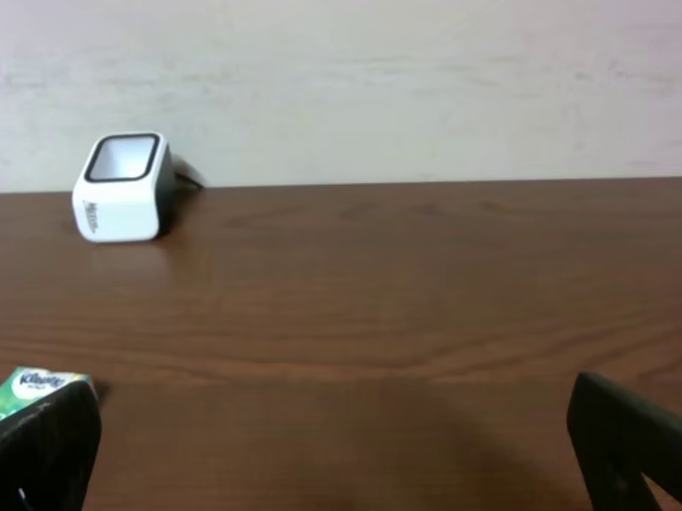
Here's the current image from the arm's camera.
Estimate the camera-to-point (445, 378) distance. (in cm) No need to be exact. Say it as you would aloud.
thirty-two centimetres
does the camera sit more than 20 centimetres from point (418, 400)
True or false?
true
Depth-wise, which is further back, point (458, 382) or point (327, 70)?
point (327, 70)
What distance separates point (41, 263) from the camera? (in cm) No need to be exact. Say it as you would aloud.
forty-six centimetres
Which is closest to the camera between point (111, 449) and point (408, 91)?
point (111, 449)
